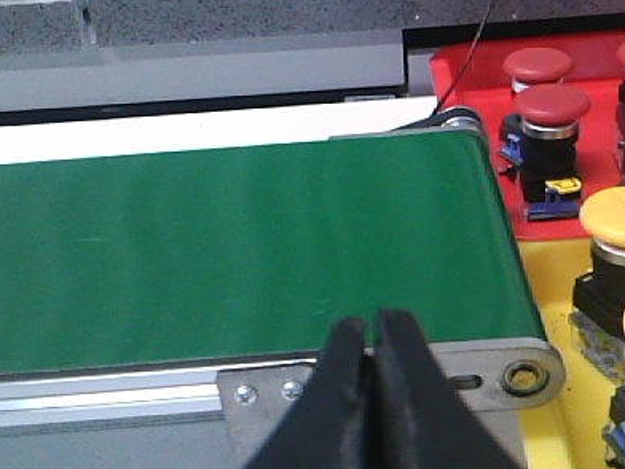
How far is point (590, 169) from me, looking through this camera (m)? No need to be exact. Looks like 0.46 meters.
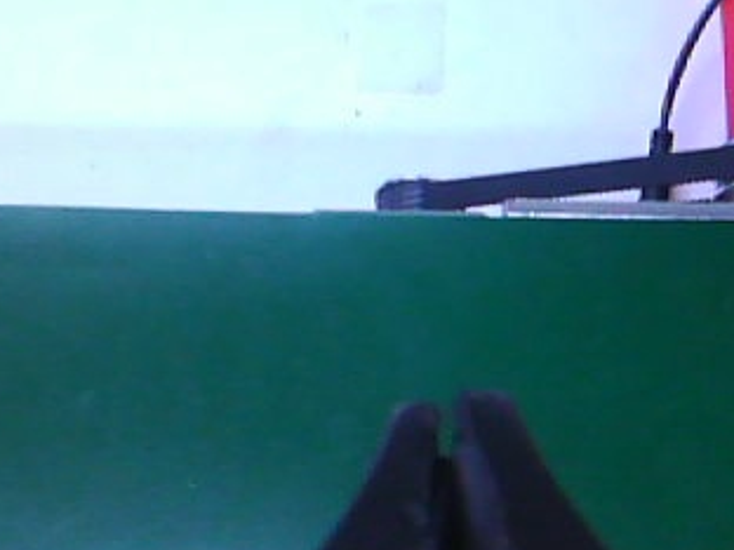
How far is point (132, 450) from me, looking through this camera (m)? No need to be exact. Looks like 0.28 meters.
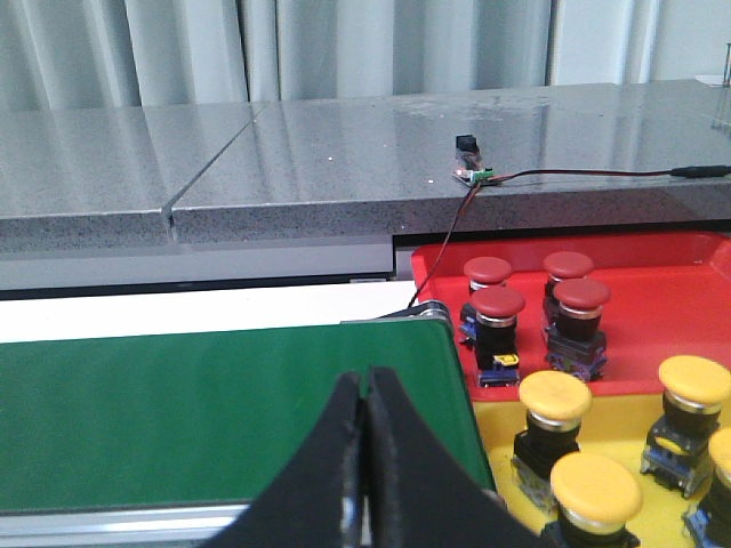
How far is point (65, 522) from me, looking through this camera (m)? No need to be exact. Looks like 0.26 meters.
